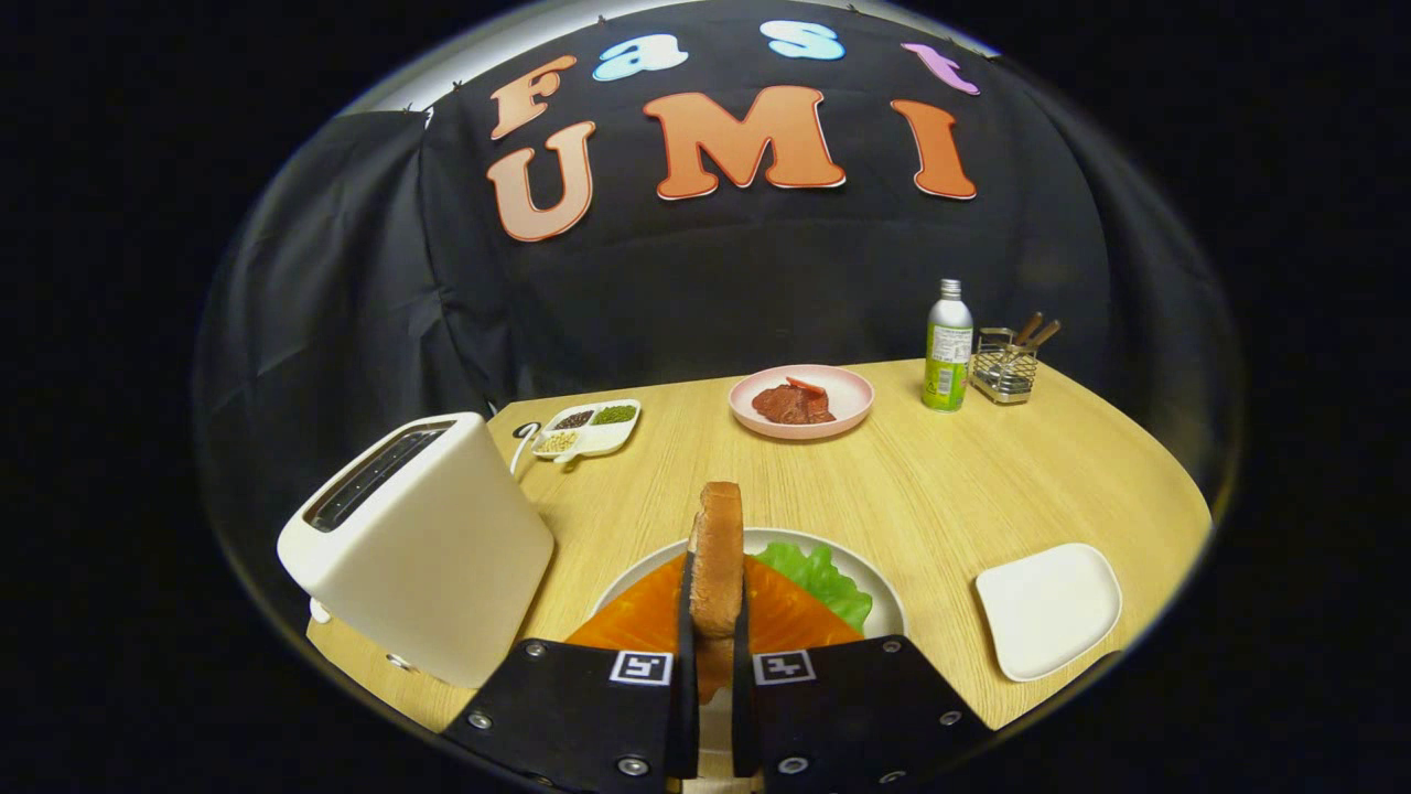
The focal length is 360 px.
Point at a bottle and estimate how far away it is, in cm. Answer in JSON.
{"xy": [948, 326], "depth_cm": 38.6}
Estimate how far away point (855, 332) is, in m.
0.708
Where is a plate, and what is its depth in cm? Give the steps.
Location: (844, 384)
Endpoints: (730, 401), (872, 401)
Size in pixels = 872 - 730 = 142 px
Physical size ≈ 21.1 cm
Depth = focal length * physical size / size in pixels = 360 * 21.1 / 142 = 53.5 cm
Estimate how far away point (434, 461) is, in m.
0.170
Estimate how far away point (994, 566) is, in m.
0.197
